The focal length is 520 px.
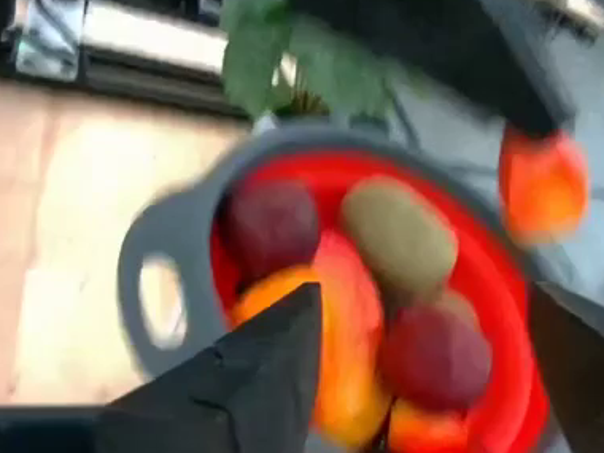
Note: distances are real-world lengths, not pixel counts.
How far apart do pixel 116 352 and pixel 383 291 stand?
8.73 inches

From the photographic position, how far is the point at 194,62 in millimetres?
640

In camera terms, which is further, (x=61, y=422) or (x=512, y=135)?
(x=512, y=135)

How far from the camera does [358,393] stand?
8.56 inches

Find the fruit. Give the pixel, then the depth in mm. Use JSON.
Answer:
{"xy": [398, 236], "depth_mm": 264}

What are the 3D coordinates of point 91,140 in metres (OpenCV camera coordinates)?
(-0.197, -0.082, 0.515)

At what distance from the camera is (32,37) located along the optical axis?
0.523 meters

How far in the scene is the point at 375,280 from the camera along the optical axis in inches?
10.57

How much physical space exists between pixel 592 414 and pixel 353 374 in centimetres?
14.8

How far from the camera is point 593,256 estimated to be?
95.65 inches

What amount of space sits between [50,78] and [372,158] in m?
0.379

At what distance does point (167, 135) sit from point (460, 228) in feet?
1.170

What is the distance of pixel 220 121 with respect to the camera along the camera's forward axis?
1.981 feet

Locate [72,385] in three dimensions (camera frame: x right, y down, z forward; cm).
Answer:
(-15.0, 10.5, 36.5)

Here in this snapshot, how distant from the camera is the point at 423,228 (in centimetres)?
26.6

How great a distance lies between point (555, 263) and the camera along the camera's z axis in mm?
279

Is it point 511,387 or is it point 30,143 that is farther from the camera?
point 30,143

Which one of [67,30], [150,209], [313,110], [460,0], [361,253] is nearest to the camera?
[460,0]
